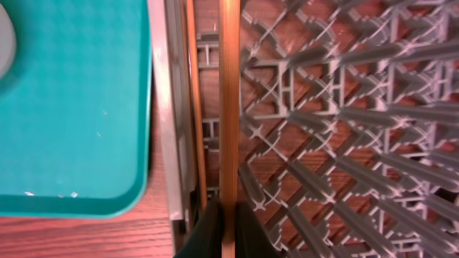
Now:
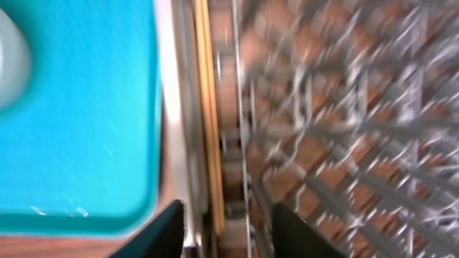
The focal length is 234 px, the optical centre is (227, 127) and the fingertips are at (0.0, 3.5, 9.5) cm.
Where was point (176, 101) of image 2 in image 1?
[167, 85]
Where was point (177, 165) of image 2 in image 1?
[166, 144]
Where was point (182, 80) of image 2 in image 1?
[172, 67]
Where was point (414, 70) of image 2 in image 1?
[387, 66]
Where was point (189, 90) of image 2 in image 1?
[179, 76]
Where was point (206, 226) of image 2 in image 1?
[193, 203]
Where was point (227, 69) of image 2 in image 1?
[215, 59]
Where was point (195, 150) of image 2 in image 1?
[184, 133]
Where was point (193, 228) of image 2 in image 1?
[181, 205]
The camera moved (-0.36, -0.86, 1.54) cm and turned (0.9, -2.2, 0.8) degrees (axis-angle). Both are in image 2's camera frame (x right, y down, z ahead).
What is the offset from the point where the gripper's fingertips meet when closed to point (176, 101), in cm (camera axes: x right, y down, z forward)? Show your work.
In image 1: (167, 85)
Lens distortion: small
Corrected for the turn = (167, 85) rotated by (-0.9, 2.2, -0.8) degrees = (176, 90)
Parallax in y = 90 - 101 = -11 px
Pixels from centre = 90 - 127 = -37 px
Depth = (focal length · move down - pixels from centre · move ahead) / parallax = (234 · (-0.86) - (-37) · 1.54) / (-11) = (-201.24 - (-56.98)) / (-11) = -144.26 / (-11) = 13.1 cm
Right of the camera = (x - centre x) · depth / focal length = (176 - 227) · 13.1 / 234 = -2.9 cm
Down from the camera = (y - centre y) · depth / focal length = (101 - 127) · 13.1 / 234 = -1.5 cm
Offset = (right, down, depth) - fingertips = (-2.9, -1.5, 13.1) - (0.0, 3.5, 9.5) = (-2.9, -5.0, 3.6) cm
If I closed now, would that point be between the fingertips? no
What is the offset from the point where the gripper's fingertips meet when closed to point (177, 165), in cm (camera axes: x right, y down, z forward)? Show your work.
In image 1: (166, 144)
Lens distortion: small
Corrected for the turn = (166, 144) rotated by (-0.9, 2.2, -0.8) degrees = (176, 148)
Parallax in y = 148 - 165 = -17 px
Pixels from centre = 148 - 127 = 21 px
Depth = (focal length · move down - pixels from centre · move ahead) / parallax = (234 · (-0.86) - 21 · 1.54) / (-17) = (-201.24 - 32.34) / (-17) = -233.58 / (-17) = 13.7 cm
Right of the camera = (x - centre x) · depth / focal length = (177 - 227) · 13.7 / 234 = -2.9 cm
Down from the camera = (y - centre y) · depth / focal length = (165 - 127) · 13.7 / 234 = 2.2 cm
Offset = (right, down, depth) - fingertips = (-2.9, 2.2, 13.7) - (0.0, 3.5, 9.5) = (-2.9, -1.3, 4.2) cm
If I closed now, would that point be between the fingertips? no
